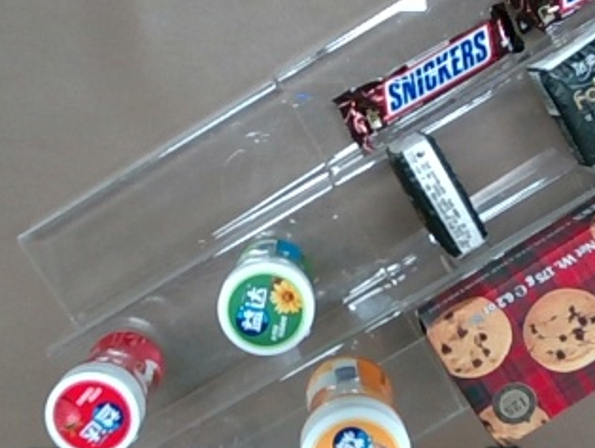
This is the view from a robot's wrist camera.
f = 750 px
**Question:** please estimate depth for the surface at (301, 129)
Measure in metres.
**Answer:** 0.568 metres

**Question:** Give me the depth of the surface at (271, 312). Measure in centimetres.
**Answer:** 40.3 centimetres

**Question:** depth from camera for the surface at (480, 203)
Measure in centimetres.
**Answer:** 57.3 centimetres

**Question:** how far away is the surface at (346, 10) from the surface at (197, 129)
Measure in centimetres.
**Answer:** 14.3 centimetres

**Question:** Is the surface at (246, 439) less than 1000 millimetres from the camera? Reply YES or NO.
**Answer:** YES

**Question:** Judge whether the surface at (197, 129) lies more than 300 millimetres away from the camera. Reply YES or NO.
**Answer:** YES

